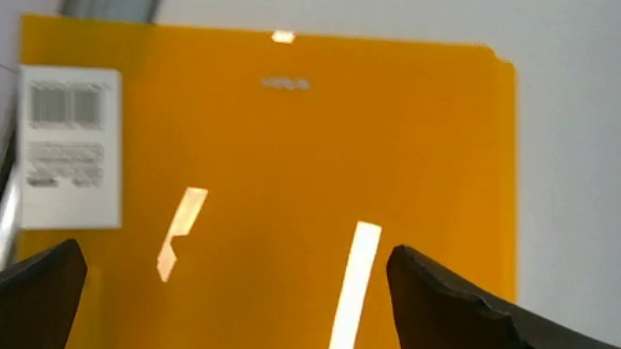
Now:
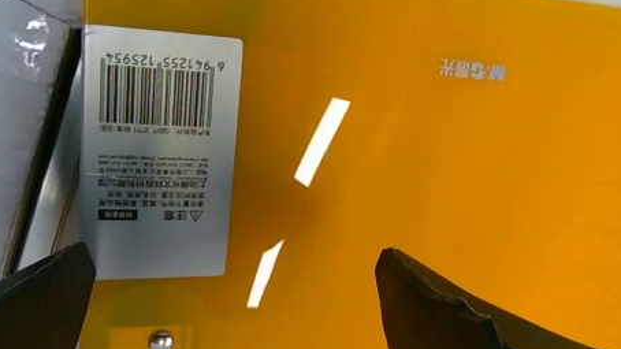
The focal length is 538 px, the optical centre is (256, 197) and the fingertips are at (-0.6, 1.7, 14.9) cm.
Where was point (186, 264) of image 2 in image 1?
[92, 218]
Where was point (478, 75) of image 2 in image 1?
[289, 87]
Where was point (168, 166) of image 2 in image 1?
[76, 150]
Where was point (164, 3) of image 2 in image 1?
[68, 51]
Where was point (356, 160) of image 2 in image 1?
[208, 148]
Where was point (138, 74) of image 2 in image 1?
[53, 93]
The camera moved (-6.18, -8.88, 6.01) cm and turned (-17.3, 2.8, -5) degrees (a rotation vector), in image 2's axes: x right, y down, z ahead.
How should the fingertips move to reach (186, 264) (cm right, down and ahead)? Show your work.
Match in image 1: (92, 218)
Lens distortion: small
With the camera's turn undone = (92, 218) rotated by (17.3, -2.8, 5) degrees = (62, 35)
Disparity in y = 35 − 264 = -229 px
Pixels from centre = 35 − 197 = -162 px
Depth = (focal length × move down − pixels from centre × move ahead) ÷ disparity = (538 × (-8.88) − (-162) × 6.01) ÷ (-229) = (-4777.44 − (-973.62)) ÷ (-229) = -3803.82 ÷ (-229) = 16.6 cm
Right of the camera = (x − centre x) × depth ÷ focal length = (186 − 256) × 16.6 ÷ 538 = -2.2 cm
Down from the camera = (y − centre y) × depth ÷ focal length = (264 − 197) × 16.6 ÷ 538 = 2.1 cm
Offset = (right, down, depth) − fingertips = (-2.2, 2.1, 16.6) − (-0.6, 1.7, 14.9) = (-1.6, 0.4, 1.7) cm
Between the fingers? maybe
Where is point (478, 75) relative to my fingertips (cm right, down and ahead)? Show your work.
Match in image 1: (289, 87)
Lens distortion: small
With the camera's turn undone = (289, 87) rotated by (17.3, -2.8, 5) degrees = (283, -96)
Disparity in x = 283 − 478 = -195 px
Pixels from centre = 283 − 256 = 27 px
Depth = (focal length × move right − pixels from centre × move ahead) ÷ disparity = (538 × (-6.18) − 27 × 6.01) ÷ (-195) = (-3324.84 − 162.27) ÷ (-195) = -3487.11 ÷ (-195) = 17.9 cm
Right of the camera = (x − centre x) × depth ÷ focal length = (478 − 256) × 17.9 ÷ 538 = 7.4 cm
Down from the camera = (y − centre y) × depth ÷ focal length = (75 − 197) × 17.9 ÷ 538 = -4.1 cm
Offset = (right, down, depth) − fingertips = (7.4, -4.1, 17.9) − (-0.6, 1.7, 14.9) = (8.0, -5.8, 3.0) cm
Between the fingers? no
